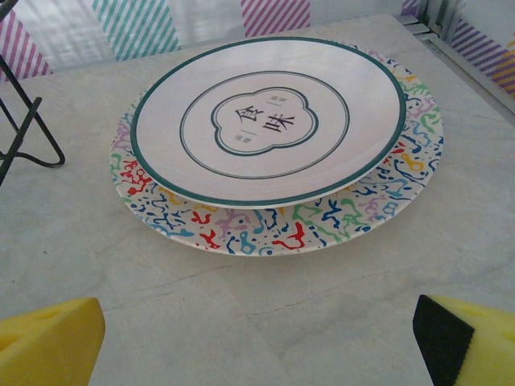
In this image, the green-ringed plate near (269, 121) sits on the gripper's right.
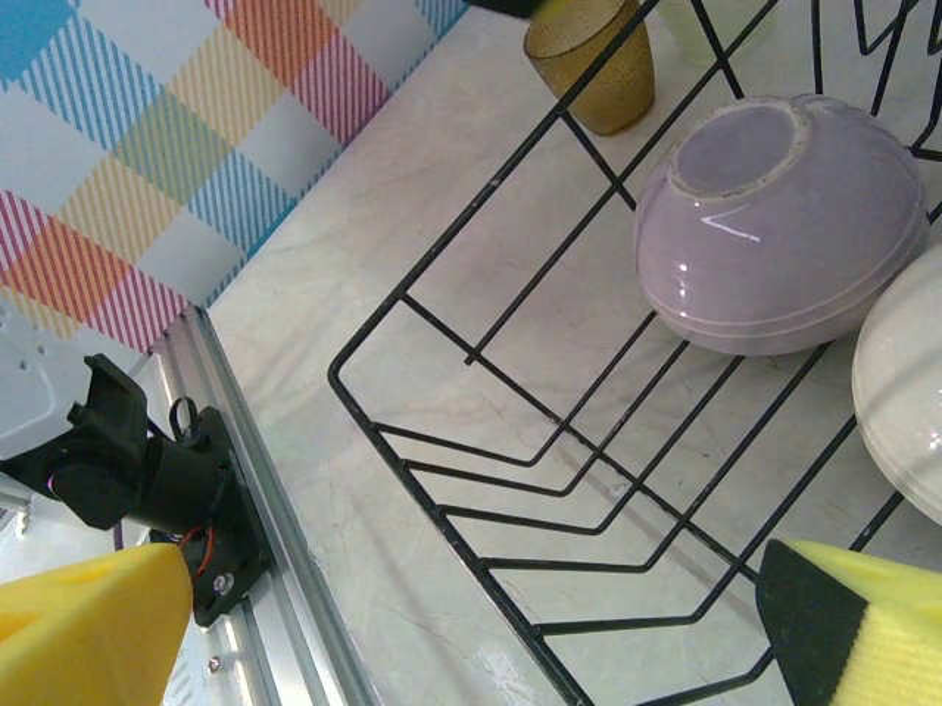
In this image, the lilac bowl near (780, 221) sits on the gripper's right.
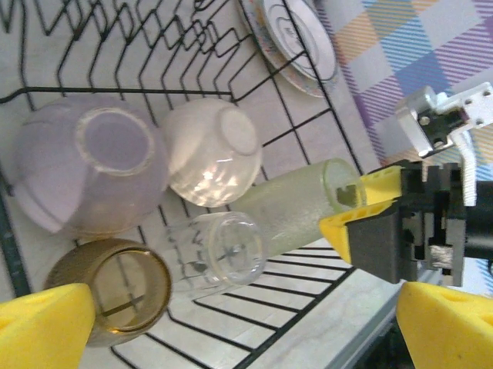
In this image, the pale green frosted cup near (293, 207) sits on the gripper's right.
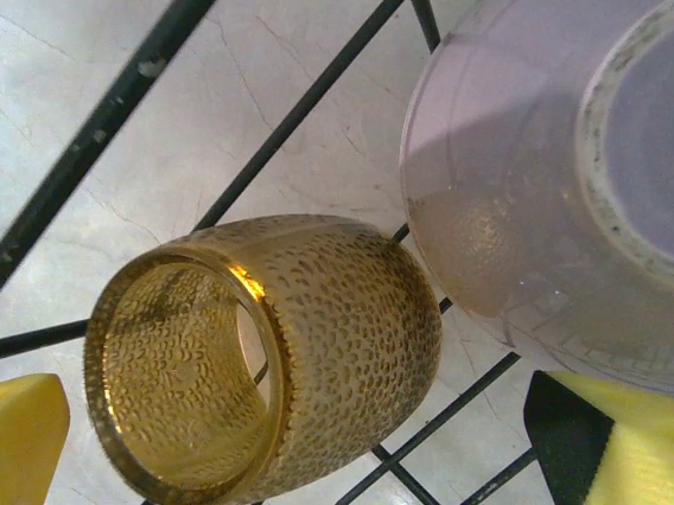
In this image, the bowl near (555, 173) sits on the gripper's right.
